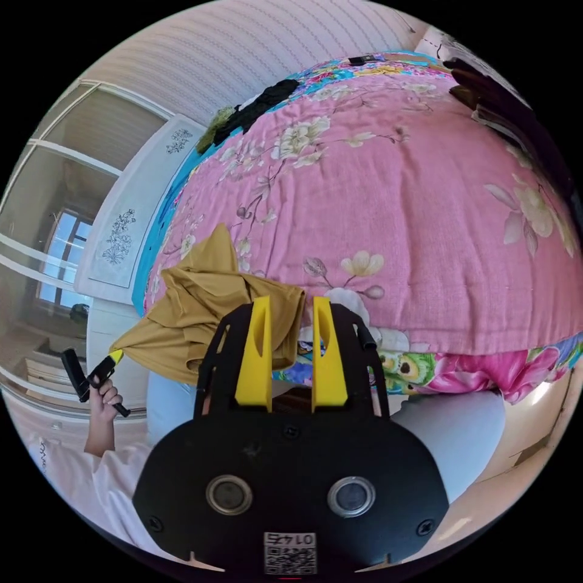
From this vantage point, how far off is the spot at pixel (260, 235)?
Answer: 241 mm
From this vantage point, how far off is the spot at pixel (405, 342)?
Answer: 132 mm
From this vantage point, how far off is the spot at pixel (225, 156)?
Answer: 450 mm
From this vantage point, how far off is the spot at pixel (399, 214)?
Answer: 140 mm
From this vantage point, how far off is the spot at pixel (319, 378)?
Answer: 66 mm
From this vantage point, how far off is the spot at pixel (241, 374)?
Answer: 68 mm
